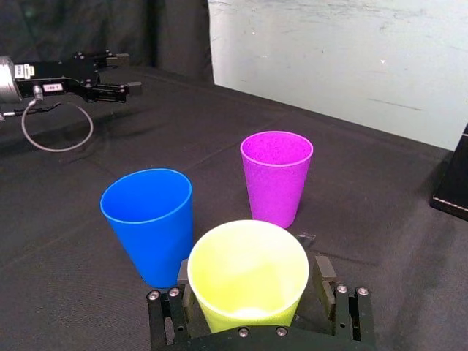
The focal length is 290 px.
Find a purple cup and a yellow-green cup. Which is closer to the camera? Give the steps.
Purple cup: at (276, 177), depth ≈ 23.6 cm
Yellow-green cup: at (248, 274), depth ≈ 19.1 cm
Depths: 19.1 < 23.6
Closer to the camera: yellow-green cup
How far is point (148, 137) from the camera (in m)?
0.46
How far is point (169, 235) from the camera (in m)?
0.20
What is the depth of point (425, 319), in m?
0.21
